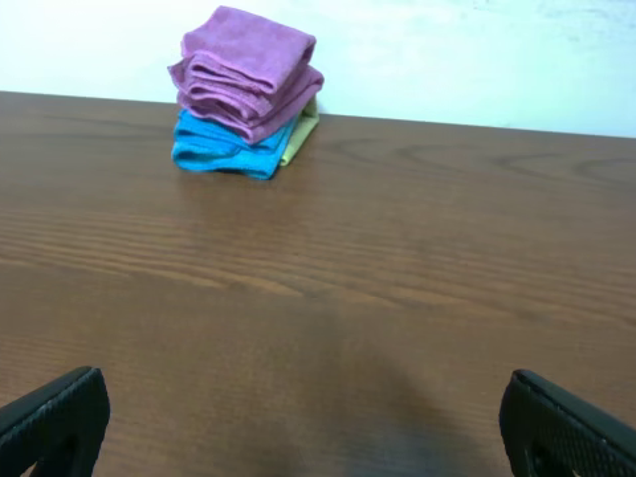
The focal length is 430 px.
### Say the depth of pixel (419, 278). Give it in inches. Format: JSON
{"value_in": 13.8}

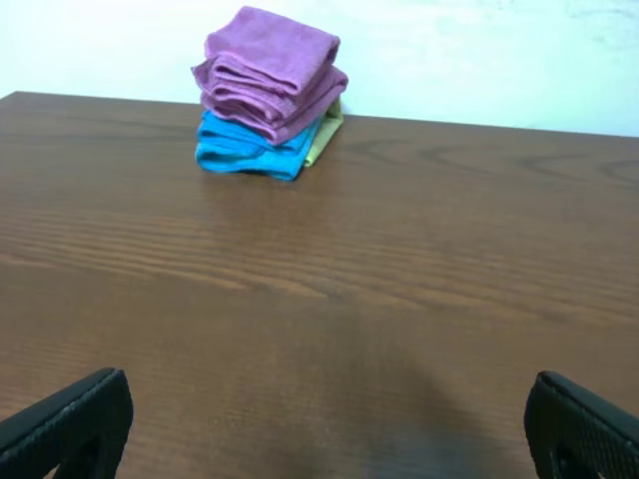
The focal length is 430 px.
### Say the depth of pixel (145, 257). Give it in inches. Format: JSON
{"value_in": 14.3}

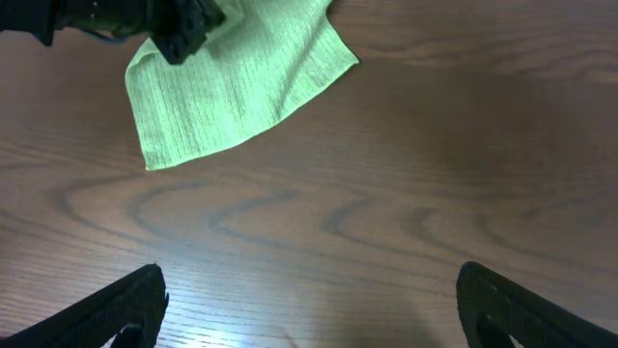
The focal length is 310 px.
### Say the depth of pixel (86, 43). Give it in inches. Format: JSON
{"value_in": 16.3}

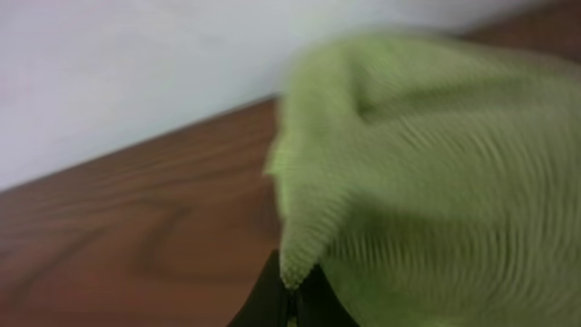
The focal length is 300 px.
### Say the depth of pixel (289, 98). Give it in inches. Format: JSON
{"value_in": 7.3}

